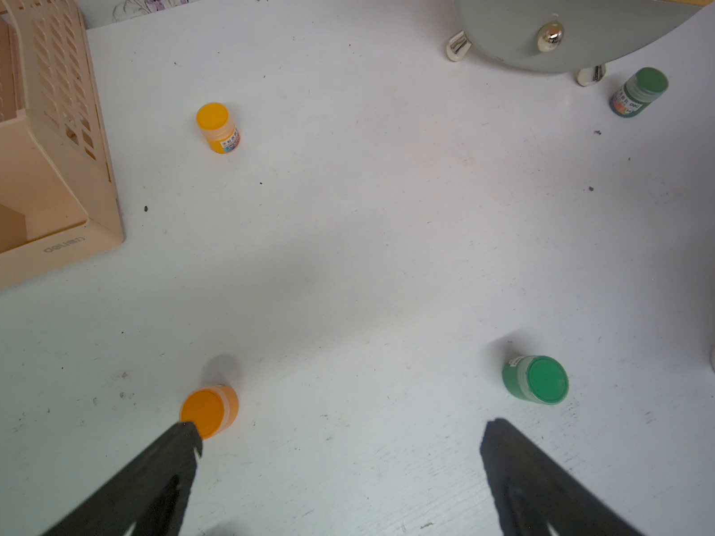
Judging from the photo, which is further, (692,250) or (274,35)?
(274,35)

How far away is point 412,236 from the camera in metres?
0.299

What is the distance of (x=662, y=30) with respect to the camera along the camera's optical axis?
11.44 inches

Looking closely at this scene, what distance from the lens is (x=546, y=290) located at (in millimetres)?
292

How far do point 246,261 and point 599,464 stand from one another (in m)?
0.337

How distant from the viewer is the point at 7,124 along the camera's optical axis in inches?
7.80

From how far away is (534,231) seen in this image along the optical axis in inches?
12.14

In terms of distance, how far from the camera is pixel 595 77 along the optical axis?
358mm

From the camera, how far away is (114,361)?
24.9cm

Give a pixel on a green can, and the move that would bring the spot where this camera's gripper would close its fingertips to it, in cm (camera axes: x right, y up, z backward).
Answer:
(538, 378), offset (14.1, -2.9, -14.0)

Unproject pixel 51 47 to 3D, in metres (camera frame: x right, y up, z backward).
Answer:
(-0.287, 0.194, -0.264)

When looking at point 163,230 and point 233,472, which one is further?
point 163,230

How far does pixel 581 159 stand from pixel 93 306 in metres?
0.506

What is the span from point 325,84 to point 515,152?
224mm

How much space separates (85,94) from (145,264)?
189 mm

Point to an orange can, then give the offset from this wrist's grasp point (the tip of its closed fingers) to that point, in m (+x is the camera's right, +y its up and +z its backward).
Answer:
[212, 412], offset (-0.100, -0.048, -0.117)

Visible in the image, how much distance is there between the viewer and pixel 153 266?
0.274 m

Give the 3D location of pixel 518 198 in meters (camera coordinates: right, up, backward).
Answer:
(0.165, 0.068, -0.318)

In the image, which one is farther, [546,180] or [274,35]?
[274,35]
